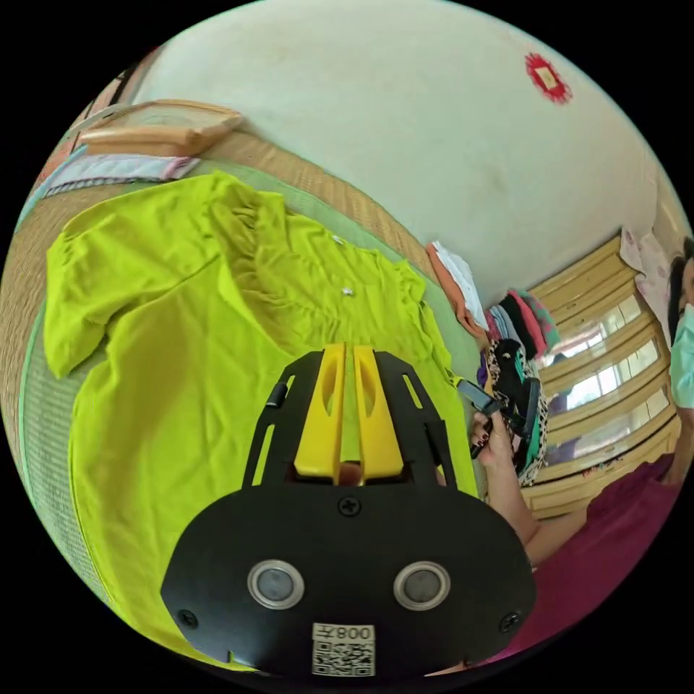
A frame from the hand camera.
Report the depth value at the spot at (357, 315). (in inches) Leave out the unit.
13.8
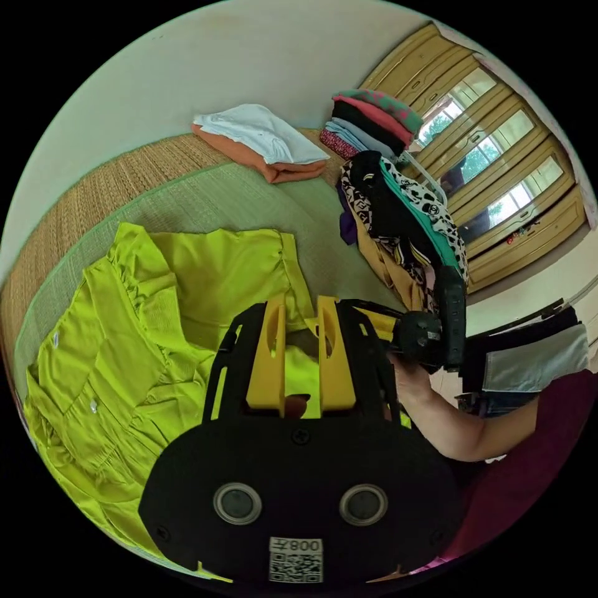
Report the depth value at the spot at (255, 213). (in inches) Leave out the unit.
14.1
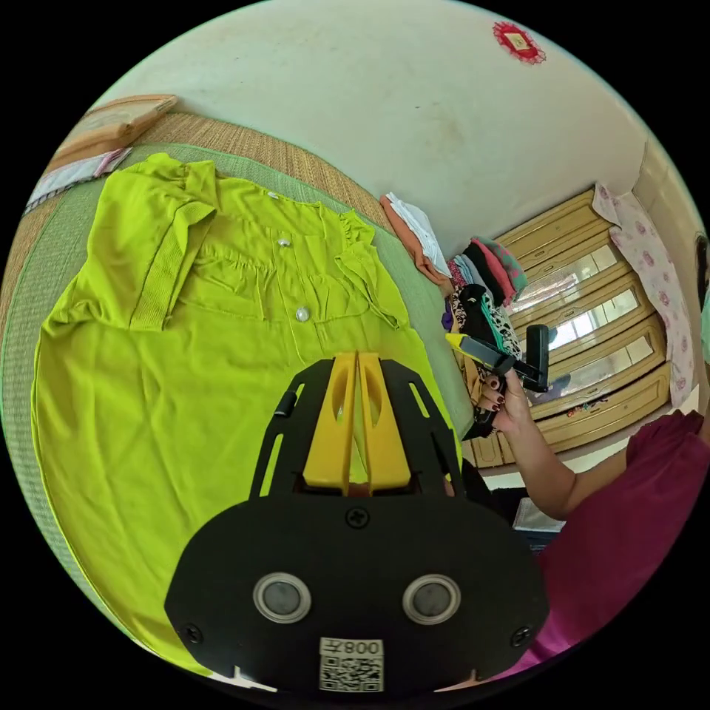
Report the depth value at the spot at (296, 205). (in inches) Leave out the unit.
14.6
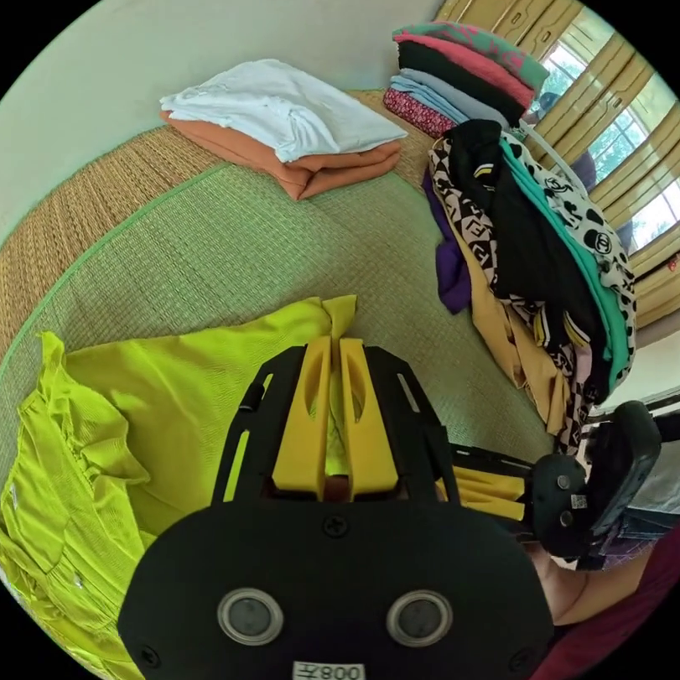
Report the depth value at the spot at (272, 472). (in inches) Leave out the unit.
2.4
